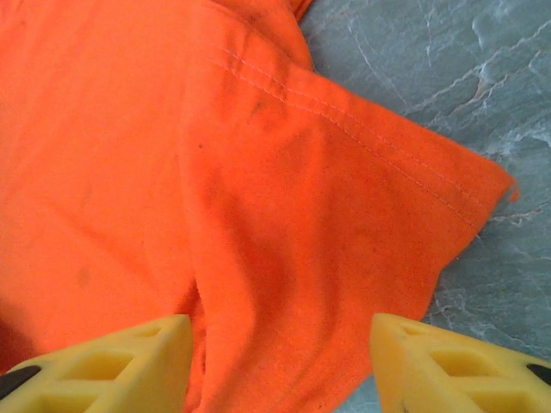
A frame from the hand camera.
To get my fingers lined up with the orange t-shirt at x=215, y=172, which way and how far do I move sideways? Don't use digits. If something is missing from the image, reply 'missing'.
Answer: twenty-six millimetres left
